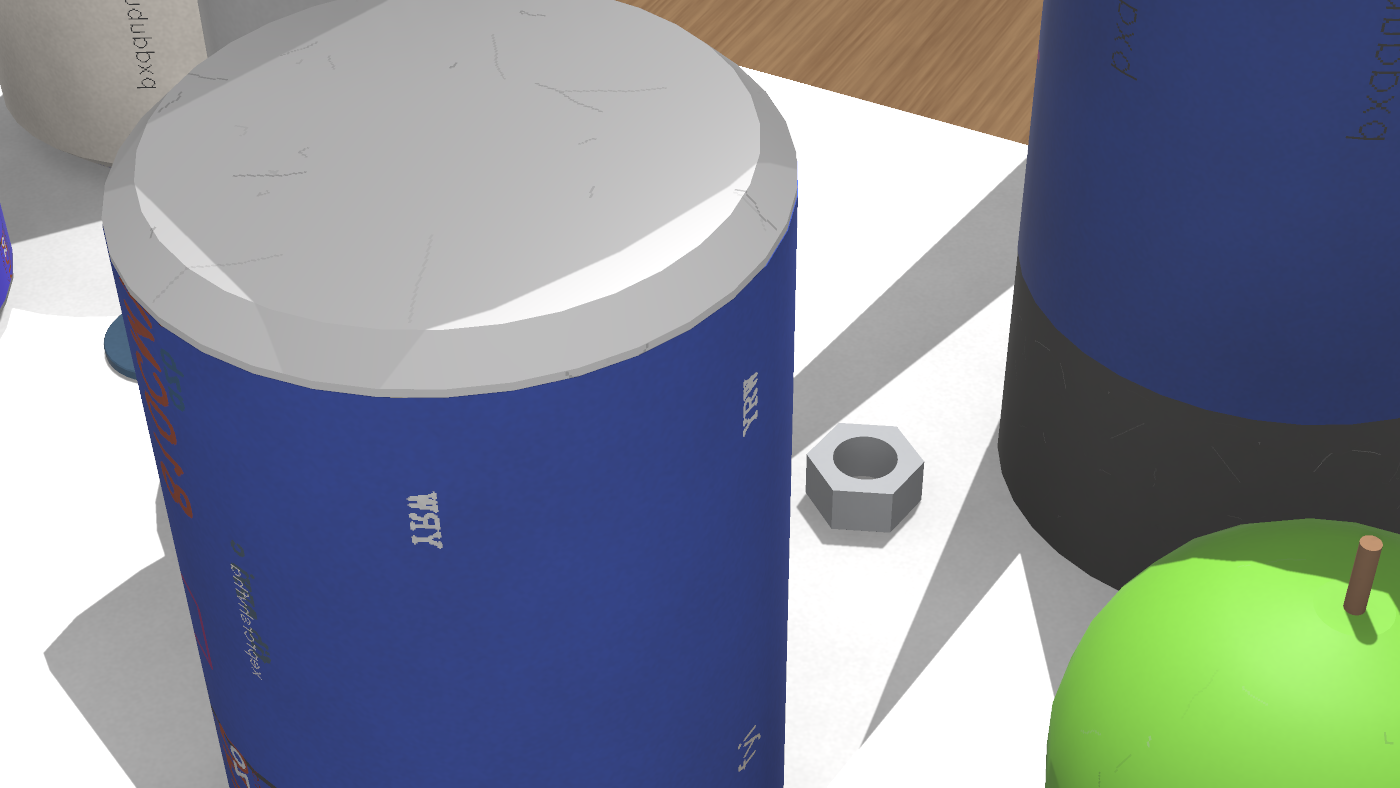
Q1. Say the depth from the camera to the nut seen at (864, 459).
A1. It's roughly 352 mm from the lens.

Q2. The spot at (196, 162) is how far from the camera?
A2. It's 230 mm away.

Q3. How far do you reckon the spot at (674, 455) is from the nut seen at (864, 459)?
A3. About 132 mm.

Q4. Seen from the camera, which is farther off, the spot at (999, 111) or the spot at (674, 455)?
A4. I'd go with the spot at (999, 111).

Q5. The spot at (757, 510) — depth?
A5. Looks like 244 mm.

